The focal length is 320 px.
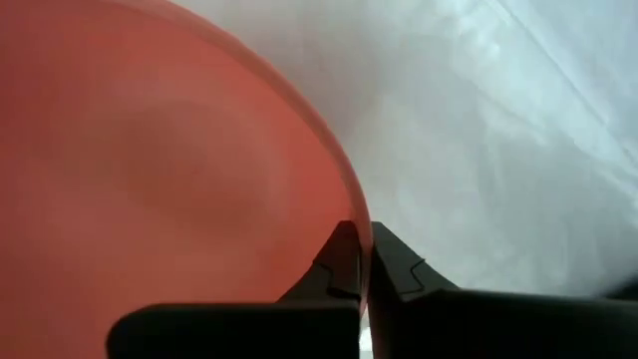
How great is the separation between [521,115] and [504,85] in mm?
14

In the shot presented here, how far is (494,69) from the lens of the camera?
107mm

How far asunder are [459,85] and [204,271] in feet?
0.406

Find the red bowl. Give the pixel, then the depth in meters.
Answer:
(149, 179), 0.128 meters

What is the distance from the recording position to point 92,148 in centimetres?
12.2

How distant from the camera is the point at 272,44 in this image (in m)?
0.101

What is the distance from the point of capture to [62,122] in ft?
0.377

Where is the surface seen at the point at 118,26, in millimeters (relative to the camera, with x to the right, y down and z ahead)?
(-63, -48, 98)

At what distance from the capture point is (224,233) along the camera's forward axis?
0.137 meters

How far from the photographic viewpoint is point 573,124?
116 mm

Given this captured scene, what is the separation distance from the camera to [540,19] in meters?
0.101

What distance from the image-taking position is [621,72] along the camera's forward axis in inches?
4.28

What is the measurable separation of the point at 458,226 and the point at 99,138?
14.6 centimetres

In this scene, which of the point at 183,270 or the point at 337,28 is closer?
the point at 337,28

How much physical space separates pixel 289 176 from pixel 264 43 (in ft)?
0.157

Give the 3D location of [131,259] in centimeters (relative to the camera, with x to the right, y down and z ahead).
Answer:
(-8.1, 3.3, 13.6)
